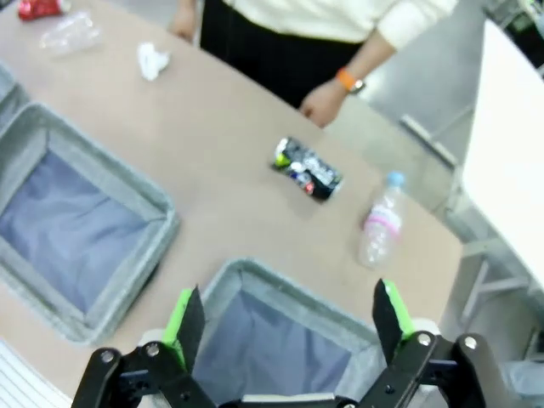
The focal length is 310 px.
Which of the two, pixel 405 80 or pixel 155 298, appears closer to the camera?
pixel 155 298

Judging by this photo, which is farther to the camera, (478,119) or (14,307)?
(478,119)

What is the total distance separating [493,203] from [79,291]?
0.885m

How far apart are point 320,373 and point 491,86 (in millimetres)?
1048

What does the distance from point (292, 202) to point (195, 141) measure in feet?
0.593

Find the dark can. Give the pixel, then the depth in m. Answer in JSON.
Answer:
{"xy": [308, 168], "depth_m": 0.465}

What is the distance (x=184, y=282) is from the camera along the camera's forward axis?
0.408 metres

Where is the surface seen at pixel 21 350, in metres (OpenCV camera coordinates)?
(-0.359, 0.202, 0.310)

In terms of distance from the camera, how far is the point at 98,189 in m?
0.405

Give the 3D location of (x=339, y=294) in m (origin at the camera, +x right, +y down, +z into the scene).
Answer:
(0.108, 0.129, 0.461)

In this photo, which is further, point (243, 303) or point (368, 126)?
point (368, 126)

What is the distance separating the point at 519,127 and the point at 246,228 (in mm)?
1031

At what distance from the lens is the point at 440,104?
6.457 ft

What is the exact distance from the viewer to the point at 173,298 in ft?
1.305

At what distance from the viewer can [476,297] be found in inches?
67.61

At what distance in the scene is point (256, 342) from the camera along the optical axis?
0.402 m

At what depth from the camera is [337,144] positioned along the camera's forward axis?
539mm

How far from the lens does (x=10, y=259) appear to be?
0.334 metres
